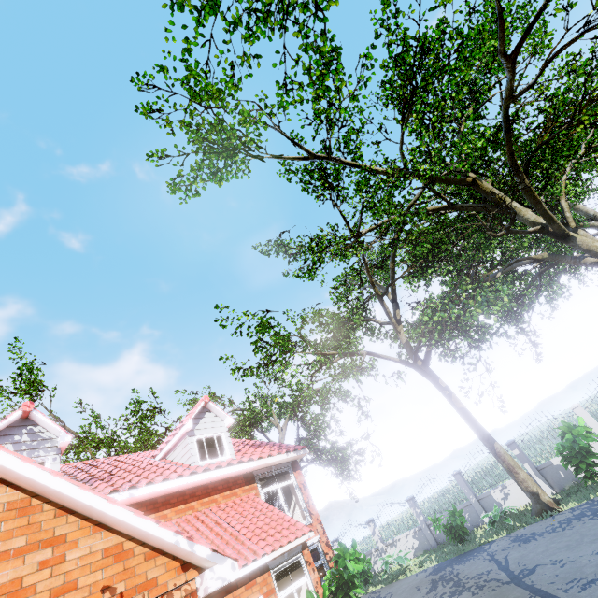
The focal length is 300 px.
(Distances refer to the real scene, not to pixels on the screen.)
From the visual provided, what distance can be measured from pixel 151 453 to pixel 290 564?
893cm

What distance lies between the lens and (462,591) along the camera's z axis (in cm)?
949

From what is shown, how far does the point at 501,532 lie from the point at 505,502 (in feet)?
8.47

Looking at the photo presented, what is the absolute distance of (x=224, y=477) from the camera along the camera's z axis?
11.6 m

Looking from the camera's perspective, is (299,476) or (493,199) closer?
(493,199)

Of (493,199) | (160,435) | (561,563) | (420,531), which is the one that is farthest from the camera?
(160,435)

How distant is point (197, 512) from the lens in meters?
10.2

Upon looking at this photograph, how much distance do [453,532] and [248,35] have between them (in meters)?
19.4

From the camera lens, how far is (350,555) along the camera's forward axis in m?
10.8

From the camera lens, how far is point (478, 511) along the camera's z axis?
15.0 m

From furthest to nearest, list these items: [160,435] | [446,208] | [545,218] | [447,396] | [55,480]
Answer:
[160,435], [447,396], [446,208], [545,218], [55,480]

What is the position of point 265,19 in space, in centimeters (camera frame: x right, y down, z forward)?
(-71, -595, 636)

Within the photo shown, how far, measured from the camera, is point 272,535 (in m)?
9.35

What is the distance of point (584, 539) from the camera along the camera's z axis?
27.4 feet

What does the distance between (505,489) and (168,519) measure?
15.3 meters

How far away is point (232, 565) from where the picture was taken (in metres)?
4.31

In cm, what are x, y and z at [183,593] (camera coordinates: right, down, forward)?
(-154, 394, 400)

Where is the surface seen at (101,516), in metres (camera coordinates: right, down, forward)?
(-2.57, 2.83, 3.89)

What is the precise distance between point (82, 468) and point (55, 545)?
10.8m

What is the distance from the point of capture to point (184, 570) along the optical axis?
417cm

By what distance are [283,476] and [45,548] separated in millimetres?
12985

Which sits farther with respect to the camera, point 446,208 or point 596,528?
point 446,208

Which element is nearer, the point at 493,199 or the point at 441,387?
the point at 493,199
